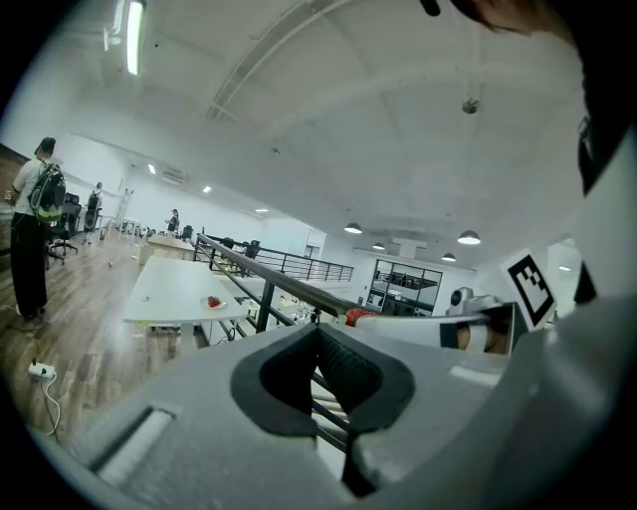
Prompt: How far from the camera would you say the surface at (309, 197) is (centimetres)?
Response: Roughly 475.5 centimetres.

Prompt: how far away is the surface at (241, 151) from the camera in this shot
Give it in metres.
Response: Roughly 2.841 metres.

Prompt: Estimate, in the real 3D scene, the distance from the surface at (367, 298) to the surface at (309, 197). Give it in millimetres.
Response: Roughly 5627 millimetres.

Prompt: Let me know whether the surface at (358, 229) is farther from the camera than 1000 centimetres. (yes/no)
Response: No.

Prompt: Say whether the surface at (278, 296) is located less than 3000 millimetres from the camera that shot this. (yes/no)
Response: No.

